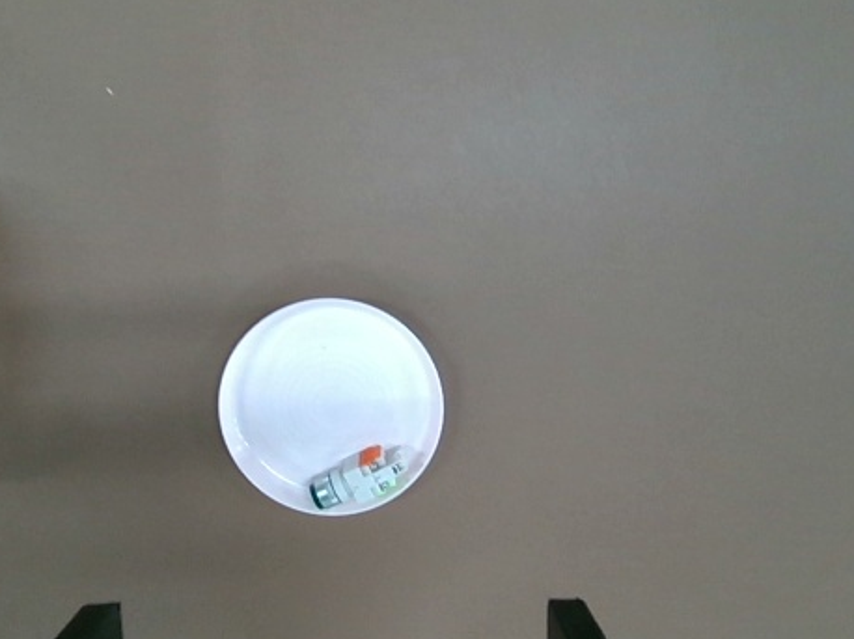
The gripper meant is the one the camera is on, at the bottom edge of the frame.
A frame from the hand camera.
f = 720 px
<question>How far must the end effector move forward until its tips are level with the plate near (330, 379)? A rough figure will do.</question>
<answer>About 44 cm.</answer>
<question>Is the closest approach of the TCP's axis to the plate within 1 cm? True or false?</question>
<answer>False.</answer>
